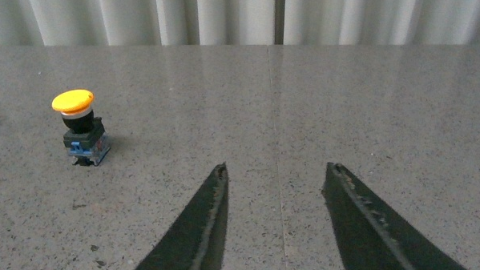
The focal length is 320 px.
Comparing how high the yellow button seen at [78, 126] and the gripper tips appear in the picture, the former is higher.
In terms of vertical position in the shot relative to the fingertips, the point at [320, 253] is further down.
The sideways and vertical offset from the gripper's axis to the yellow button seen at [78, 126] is 17.3 centimeters left and 11.5 centimeters down.
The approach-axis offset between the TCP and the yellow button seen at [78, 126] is 19.2 centimeters.
